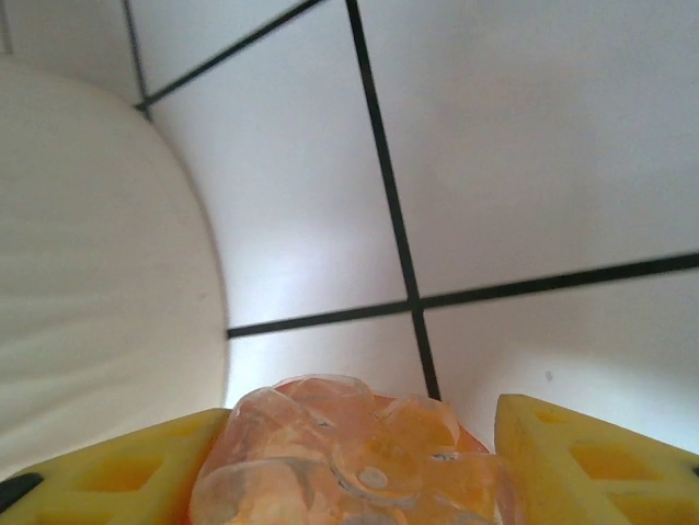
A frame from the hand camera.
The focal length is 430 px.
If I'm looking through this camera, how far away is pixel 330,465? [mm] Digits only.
70
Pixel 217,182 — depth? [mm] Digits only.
162
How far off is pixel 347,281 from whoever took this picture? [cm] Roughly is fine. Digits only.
14
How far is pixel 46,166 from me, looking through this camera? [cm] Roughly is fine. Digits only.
12
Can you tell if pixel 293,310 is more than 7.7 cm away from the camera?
Yep.
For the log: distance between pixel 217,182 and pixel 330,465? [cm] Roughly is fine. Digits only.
12
